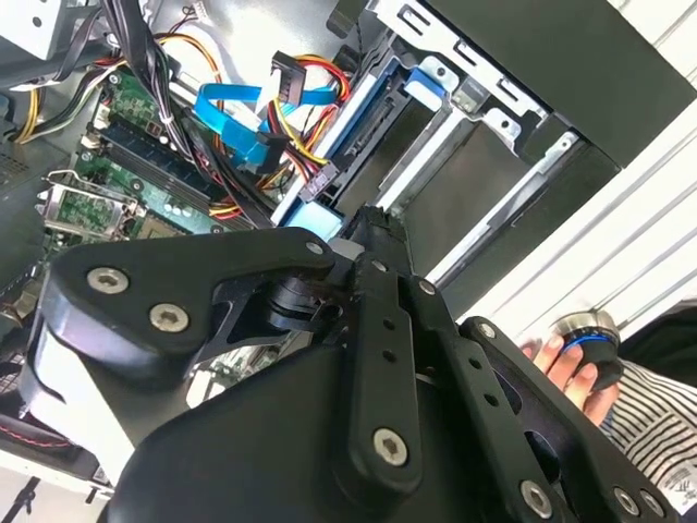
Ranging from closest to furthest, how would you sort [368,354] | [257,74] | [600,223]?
[368,354]
[257,74]
[600,223]

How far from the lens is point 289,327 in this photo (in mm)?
116

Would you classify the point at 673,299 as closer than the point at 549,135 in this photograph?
No

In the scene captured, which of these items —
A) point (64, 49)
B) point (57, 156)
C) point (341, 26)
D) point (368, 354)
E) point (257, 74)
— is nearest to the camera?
point (368, 354)

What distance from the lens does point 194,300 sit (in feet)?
0.249

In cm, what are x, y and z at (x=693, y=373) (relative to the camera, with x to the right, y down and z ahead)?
(54.3, 17.8, 66.8)

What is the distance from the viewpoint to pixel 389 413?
0.069 meters

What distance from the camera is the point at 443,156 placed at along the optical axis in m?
0.346

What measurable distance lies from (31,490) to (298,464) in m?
1.590

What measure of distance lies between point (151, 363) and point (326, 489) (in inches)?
1.25

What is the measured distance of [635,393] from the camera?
0.680m

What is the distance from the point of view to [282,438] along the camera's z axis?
0.209ft

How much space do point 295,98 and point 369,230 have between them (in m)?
0.077

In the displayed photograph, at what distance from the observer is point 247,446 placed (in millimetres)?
60

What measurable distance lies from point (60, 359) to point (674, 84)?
206 mm

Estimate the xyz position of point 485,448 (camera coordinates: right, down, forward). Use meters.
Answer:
(0.023, 0.032, 0.072)

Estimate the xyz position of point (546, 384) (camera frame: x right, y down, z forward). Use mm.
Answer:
(49, 30, 105)

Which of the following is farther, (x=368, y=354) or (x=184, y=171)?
(x=184, y=171)

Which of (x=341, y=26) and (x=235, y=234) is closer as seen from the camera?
(x=235, y=234)

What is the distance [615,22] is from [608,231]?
0.920 feet

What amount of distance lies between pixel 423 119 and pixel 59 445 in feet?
1.123

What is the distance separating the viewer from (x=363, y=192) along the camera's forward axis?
21.0cm

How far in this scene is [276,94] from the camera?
184mm
